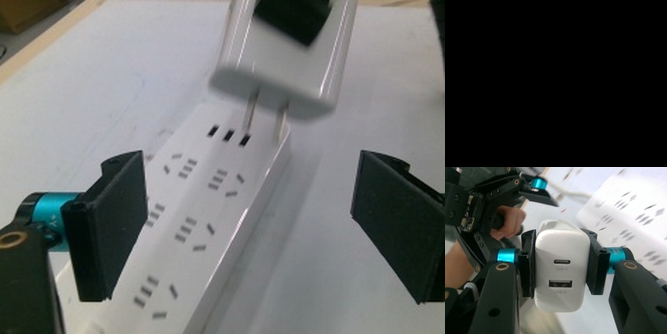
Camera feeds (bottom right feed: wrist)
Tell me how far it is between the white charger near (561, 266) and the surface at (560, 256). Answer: 0.007 meters
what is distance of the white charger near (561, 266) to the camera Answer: 0.095 meters
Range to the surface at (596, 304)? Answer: 0.214 meters
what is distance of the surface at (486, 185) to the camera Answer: 0.171 meters
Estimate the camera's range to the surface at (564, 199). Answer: 0.369 meters
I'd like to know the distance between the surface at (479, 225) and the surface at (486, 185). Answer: 0.047 meters
